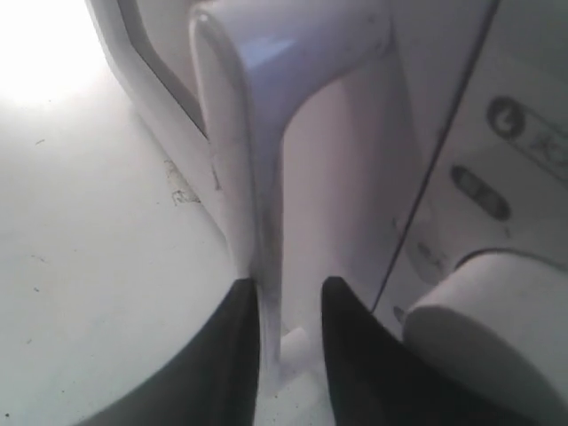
The depth of the spot at (257,326) is 4.5 inches.
The spot at (50,59) sits 17.6 inches from the camera.
As the crow flies, the spot at (79,255) to the spot at (27,258) is 1.3 inches.
In the real scene, the spot at (257,326) and the spot at (185,393) are separated by 1.9 inches, point to point.
Seen from the camera, the spot at (79,255) lies at a depth of 12.0 inches.
